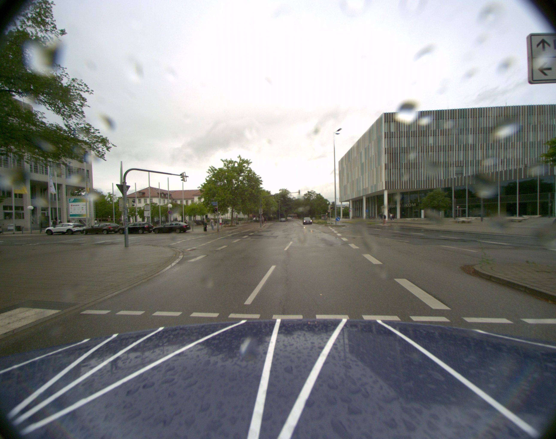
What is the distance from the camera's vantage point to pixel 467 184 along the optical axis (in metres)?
46.2

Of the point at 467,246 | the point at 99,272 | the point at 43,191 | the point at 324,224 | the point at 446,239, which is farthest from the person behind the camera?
the point at 43,191

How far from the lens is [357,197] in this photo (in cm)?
7681

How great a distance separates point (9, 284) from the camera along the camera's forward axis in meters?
5.32

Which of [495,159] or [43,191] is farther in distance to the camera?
[495,159]

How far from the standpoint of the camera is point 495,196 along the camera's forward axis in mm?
42494

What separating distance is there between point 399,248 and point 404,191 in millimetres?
59548

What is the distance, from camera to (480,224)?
23582 mm

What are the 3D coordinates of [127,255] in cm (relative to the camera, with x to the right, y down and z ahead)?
(-770, 171, 992)

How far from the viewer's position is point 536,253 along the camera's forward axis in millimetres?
7267

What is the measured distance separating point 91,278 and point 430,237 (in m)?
17.3

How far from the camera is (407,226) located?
26346 mm

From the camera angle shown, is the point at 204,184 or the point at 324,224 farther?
the point at 324,224

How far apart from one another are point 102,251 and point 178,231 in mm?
13597

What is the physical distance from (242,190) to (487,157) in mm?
62554

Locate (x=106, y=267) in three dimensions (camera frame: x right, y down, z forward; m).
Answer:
(-6.43, 1.71, 7.28)

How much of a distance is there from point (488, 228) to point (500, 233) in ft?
17.1

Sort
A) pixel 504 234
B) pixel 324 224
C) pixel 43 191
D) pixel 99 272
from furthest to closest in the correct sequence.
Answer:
pixel 43 191 → pixel 324 224 → pixel 504 234 → pixel 99 272

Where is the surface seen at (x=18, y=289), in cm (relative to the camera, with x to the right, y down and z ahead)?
(-664, 173, 497)

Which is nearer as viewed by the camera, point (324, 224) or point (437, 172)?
point (324, 224)

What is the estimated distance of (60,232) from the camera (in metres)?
25.3

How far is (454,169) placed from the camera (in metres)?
50.0

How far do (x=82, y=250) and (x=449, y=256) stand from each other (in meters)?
19.1
